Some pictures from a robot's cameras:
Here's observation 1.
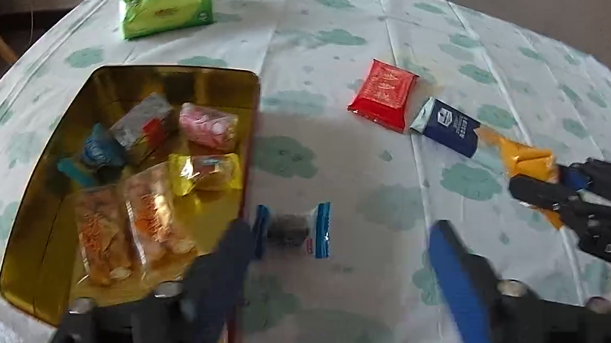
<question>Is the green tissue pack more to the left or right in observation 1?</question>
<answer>Left.</answer>
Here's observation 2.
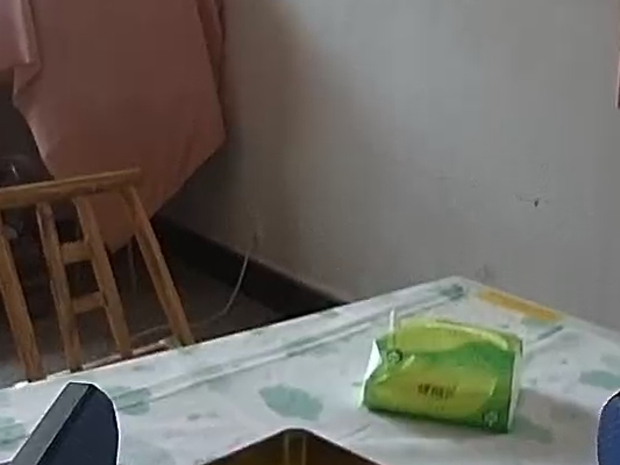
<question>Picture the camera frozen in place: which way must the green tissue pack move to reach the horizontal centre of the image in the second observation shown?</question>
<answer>Left.</answer>
